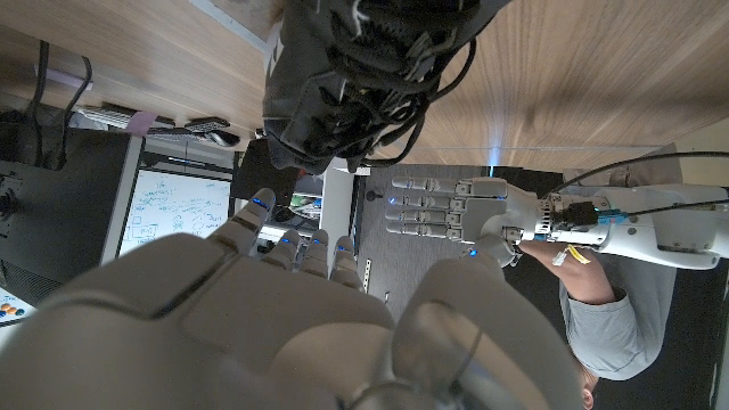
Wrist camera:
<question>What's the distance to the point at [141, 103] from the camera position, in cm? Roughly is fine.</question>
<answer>61</answer>
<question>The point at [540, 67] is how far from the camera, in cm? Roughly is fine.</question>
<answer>24</answer>
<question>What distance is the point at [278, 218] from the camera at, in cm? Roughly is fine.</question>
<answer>218</answer>
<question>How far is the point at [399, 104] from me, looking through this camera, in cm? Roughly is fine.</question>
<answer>14</answer>
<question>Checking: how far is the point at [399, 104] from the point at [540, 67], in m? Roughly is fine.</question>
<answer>0.19</answer>
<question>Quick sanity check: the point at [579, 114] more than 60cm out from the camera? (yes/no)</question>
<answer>no</answer>
